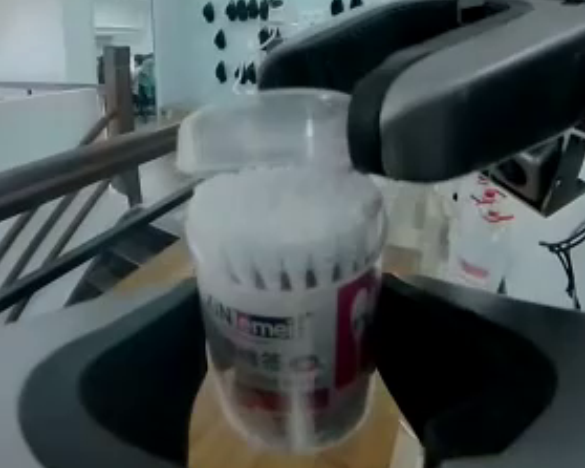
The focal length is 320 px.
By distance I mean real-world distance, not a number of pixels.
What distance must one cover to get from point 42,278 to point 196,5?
152.53 inches

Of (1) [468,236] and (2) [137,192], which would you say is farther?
(2) [137,192]

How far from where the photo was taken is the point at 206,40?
330.4 centimetres

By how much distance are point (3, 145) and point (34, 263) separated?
76.1 cm

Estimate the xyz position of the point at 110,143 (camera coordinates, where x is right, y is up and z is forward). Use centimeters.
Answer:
(-41.5, 18.2, 63.9)

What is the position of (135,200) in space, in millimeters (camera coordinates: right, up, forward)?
(-1233, 212, 2367)

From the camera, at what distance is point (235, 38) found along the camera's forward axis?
3.178 meters

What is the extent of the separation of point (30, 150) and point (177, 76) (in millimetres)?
2493

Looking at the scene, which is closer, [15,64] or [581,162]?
[581,162]

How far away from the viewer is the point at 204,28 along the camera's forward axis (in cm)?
322.4

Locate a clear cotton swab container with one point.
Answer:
[288,313]

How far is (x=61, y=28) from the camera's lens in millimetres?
2043

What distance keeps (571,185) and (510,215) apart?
5.090 ft

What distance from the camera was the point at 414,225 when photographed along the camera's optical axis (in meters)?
2.345

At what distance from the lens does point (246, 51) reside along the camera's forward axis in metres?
3.217

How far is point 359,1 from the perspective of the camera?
8.256 feet

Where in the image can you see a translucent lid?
(265, 135)

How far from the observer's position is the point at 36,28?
2.181 m
